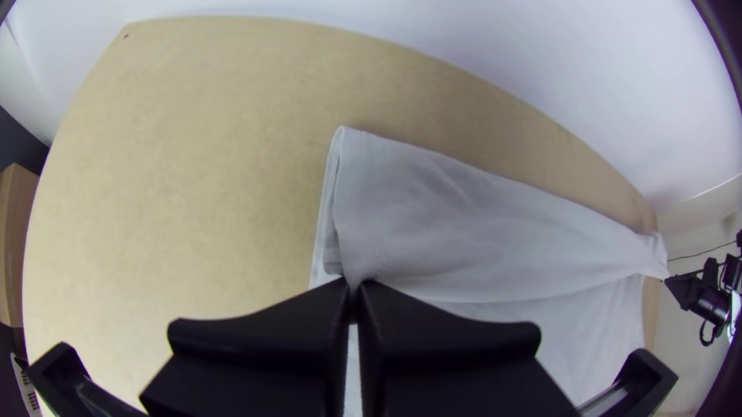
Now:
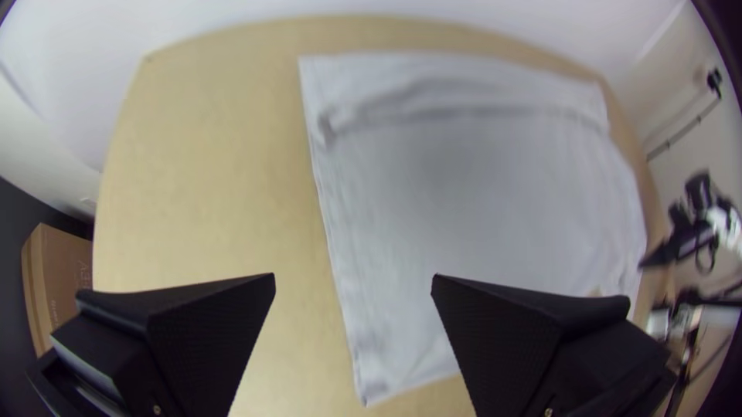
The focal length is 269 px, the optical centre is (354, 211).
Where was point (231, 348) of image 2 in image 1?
on the gripper
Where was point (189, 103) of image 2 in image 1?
[130, 157]
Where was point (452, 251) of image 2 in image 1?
out of view
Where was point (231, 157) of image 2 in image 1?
[172, 310]
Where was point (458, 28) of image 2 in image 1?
[563, 131]
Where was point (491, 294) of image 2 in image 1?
on the gripper
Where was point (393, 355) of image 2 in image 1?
out of view
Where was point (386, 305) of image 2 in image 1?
out of view
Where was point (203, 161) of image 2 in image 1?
[133, 294]
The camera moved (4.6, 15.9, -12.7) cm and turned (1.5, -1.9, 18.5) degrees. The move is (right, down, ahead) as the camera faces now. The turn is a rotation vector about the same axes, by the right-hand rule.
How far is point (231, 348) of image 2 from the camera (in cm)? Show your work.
Same point in image 1: it moves with the camera, so can't triangulate
Estimated depth: about 6.7 cm
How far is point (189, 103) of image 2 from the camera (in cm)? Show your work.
Same point in image 1: (130, 157)
Lens distortion: too large to triangulate
Estimated depth: about 27.9 cm
